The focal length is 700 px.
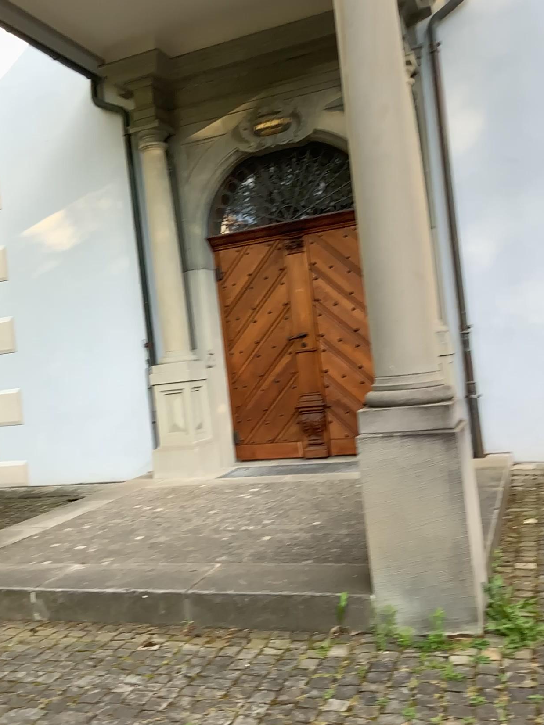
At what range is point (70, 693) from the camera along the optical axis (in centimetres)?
271

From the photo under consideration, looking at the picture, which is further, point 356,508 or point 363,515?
point 356,508

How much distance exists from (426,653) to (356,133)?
2.13m

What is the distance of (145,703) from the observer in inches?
101

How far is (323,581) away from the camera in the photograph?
3.20 m

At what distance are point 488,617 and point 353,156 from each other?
2.01 m

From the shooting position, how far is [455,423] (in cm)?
288

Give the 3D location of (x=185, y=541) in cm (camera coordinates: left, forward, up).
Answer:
(51, 411, -105)

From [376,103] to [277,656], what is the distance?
7.60ft

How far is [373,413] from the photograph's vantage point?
116 inches

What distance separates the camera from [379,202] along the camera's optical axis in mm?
2956

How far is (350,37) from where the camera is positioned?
2.98 m

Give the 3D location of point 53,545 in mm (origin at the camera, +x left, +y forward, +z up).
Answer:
(1352, 4347, -1131)

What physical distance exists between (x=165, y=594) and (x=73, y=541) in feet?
4.12

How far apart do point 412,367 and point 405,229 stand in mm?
584

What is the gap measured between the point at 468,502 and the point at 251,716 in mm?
1147

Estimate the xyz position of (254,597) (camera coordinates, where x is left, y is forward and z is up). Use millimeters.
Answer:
(78, 3160, -1054)

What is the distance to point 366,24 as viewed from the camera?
2.95 meters

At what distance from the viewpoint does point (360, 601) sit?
3037mm
